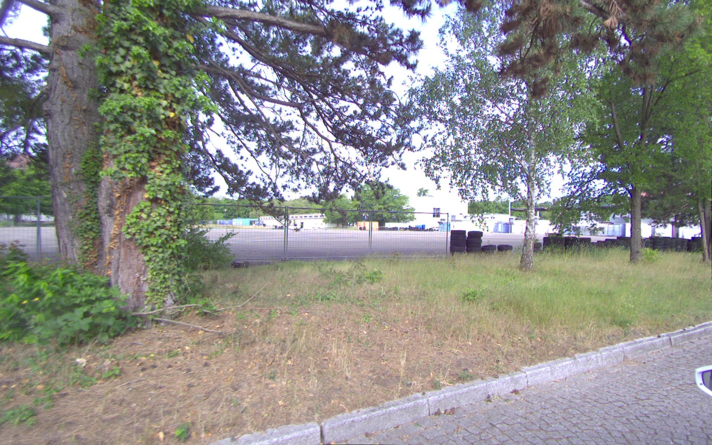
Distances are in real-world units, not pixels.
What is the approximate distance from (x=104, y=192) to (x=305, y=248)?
16016 millimetres

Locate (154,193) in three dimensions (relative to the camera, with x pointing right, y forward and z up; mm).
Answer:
(-2124, 3798, 313)

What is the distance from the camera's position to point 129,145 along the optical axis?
12.2 ft

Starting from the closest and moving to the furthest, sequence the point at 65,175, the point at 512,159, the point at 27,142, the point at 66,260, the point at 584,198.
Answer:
the point at 66,260 < the point at 65,175 < the point at 27,142 < the point at 512,159 < the point at 584,198

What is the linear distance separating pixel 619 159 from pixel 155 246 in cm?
1342

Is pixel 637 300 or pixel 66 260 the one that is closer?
pixel 66 260

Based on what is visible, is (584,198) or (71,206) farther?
(584,198)

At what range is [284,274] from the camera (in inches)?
312

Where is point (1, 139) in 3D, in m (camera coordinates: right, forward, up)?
(-9.41, 9.61, 2.17)

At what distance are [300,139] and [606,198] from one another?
11933 mm

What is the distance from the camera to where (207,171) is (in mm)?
12527

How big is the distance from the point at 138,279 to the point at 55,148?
10.2ft

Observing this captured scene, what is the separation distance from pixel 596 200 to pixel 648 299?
8.72 meters

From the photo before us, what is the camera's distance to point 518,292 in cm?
592

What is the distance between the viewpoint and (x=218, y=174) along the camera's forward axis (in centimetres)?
1032

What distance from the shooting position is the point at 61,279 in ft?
14.2

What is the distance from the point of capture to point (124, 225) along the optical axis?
148 inches

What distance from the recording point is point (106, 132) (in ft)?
12.5

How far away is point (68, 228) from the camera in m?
5.21

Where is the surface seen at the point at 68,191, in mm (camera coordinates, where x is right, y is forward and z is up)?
(-4157, 5233, 471)

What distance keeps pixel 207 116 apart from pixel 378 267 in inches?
249

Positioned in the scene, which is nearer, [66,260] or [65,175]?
[66,260]

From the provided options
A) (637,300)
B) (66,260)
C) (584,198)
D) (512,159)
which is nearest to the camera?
(66,260)
